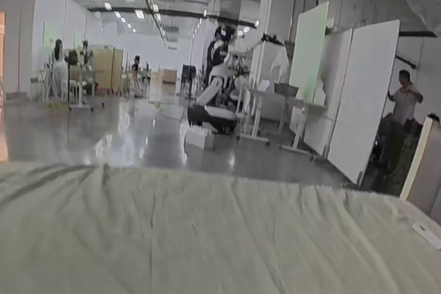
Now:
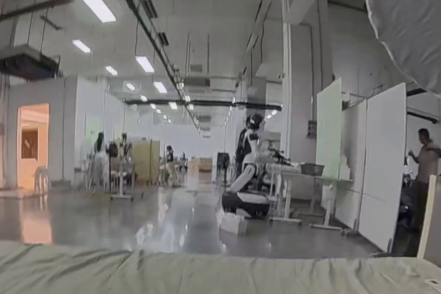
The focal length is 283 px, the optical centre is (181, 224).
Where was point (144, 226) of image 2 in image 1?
[104, 137]
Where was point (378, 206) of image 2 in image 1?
[351, 137]
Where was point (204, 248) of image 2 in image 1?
[166, 160]
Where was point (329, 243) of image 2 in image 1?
[296, 166]
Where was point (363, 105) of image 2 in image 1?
[348, 33]
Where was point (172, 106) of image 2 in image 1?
[138, 14]
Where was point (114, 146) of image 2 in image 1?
[74, 54]
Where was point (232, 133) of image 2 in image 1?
[200, 45]
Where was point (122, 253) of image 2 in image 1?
[82, 168]
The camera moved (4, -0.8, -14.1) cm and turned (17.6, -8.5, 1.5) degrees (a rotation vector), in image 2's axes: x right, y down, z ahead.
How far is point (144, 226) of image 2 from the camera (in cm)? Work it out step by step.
Match in image 1: (104, 137)
Lens distortion: small
With the camera's turn undone = (104, 137) rotated by (-17.6, 8.5, -1.5) degrees = (149, 229)
Parallax in x = 149 - 144 = 5 px, too small to triangulate
Depth ~ 367.5 cm
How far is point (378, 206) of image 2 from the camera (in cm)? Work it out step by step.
Match in image 1: (351, 137)
Lens distortion: too large to triangulate
Depth ~ 269.1 cm
